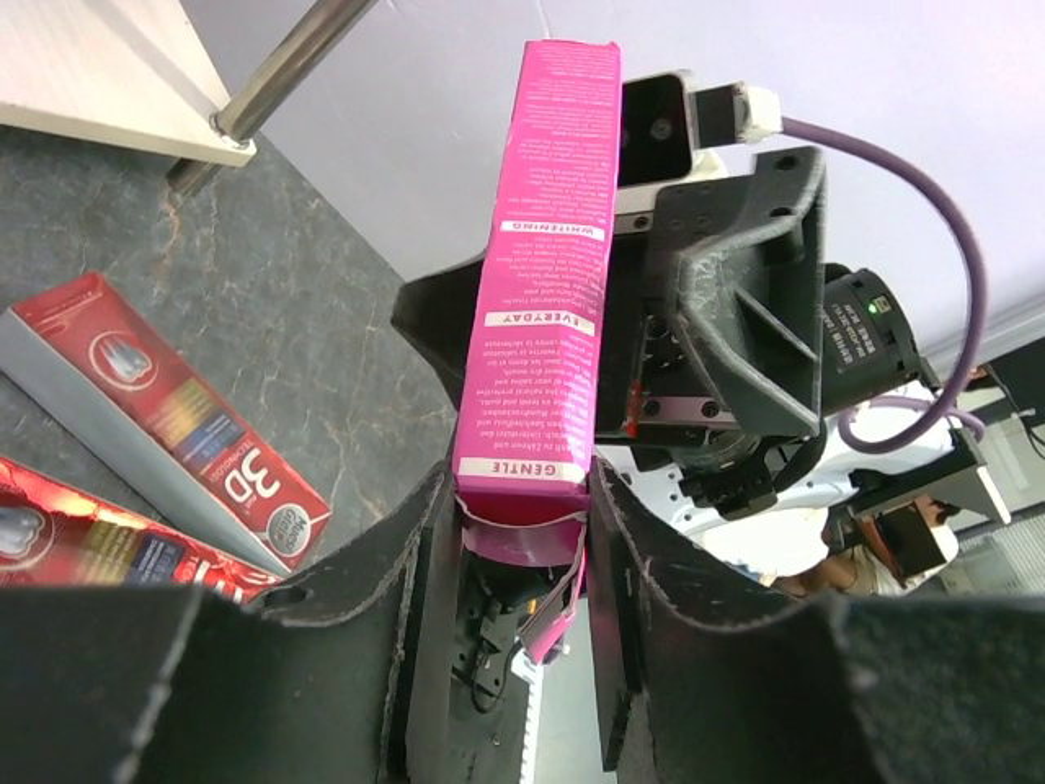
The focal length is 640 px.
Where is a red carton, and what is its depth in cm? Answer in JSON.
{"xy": [77, 347], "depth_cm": 32.3}
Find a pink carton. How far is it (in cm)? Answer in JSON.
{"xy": [524, 445], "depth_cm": 13.2}
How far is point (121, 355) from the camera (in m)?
0.342
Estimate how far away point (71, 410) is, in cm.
33.0
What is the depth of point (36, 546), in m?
0.272
